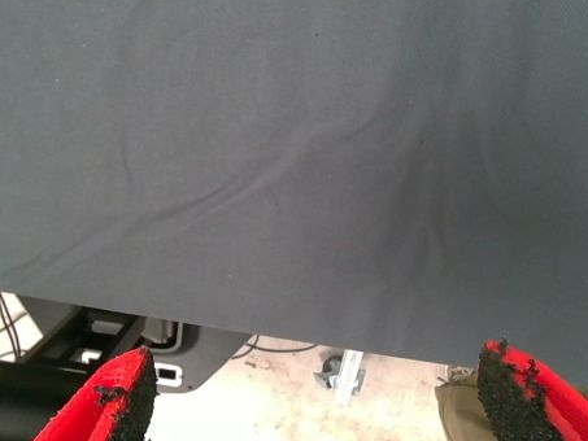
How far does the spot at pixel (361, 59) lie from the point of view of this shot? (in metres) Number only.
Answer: 0.224
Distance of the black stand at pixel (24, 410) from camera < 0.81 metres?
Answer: Yep.
